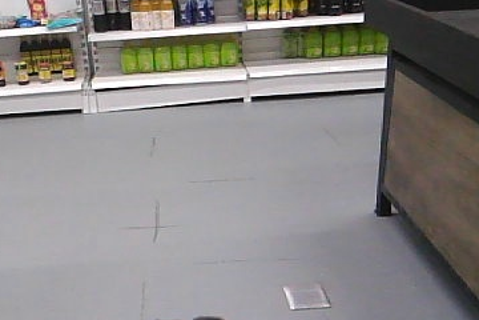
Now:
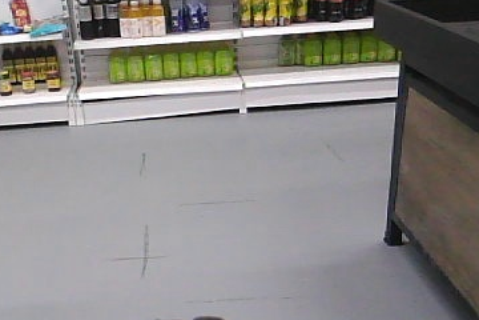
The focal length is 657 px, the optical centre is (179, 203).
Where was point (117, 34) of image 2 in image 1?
[129, 26]
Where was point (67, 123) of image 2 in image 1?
[81, 111]
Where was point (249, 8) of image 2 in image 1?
[253, 3]
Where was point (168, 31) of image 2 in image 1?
[176, 24]
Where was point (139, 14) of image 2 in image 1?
[149, 8]
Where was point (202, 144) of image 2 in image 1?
[209, 130]
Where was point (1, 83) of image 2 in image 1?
[20, 73]
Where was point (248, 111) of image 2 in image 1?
[252, 100]
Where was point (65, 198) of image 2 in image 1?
[82, 176]
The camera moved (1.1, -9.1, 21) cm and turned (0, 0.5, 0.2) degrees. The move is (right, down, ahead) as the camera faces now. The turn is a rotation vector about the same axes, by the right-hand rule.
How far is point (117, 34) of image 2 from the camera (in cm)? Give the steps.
Same point in image 1: (129, 26)
Lens distortion: small
With the camera's turn undone = (129, 26) rotated by (0, -0.5, -0.2) degrees = (123, 26)
Disparity in y = 26 - 34 = -8 px, too small to triangulate
Depth by eye ~ 358.1 cm
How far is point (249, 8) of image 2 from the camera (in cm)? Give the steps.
Same point in image 1: (253, 3)
Lens distortion: small
With the camera's turn undone = (253, 3) rotated by (0, -0.5, -0.2) degrees = (247, 3)
Disparity in y = 3 - 8 = -5 px, too small to triangulate
Depth by eye ~ 355.7 cm
